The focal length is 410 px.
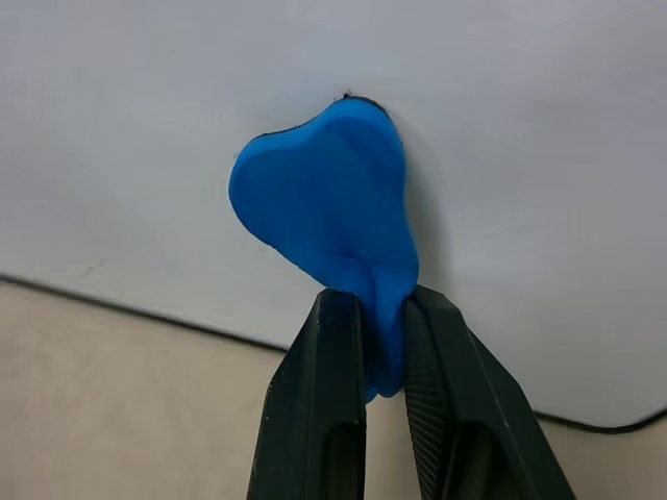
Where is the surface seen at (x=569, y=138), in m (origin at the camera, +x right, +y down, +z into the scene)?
(0.044, -0.020, 0.075)

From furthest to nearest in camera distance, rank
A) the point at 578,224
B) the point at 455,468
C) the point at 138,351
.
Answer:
the point at 138,351 > the point at 578,224 > the point at 455,468

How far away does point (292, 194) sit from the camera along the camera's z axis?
82 millimetres

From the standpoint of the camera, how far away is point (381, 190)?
0.08 meters

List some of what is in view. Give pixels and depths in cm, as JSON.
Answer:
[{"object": "blue eraser", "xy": [328, 203], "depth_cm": 8.2}]

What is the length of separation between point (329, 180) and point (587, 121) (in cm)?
4.7

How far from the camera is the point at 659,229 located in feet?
0.27

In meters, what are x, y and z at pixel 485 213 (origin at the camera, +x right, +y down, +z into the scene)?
(0.034, -0.008, 0.088)

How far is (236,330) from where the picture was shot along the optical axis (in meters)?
0.15

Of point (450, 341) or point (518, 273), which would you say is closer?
point (450, 341)

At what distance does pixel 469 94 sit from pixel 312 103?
0.03 meters

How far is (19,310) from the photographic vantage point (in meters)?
0.15

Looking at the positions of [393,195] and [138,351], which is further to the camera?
[138,351]

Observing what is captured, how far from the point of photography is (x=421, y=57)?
70mm

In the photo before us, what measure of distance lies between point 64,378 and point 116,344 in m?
0.02

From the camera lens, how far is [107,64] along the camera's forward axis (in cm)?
8.2

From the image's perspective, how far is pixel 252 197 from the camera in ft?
0.28
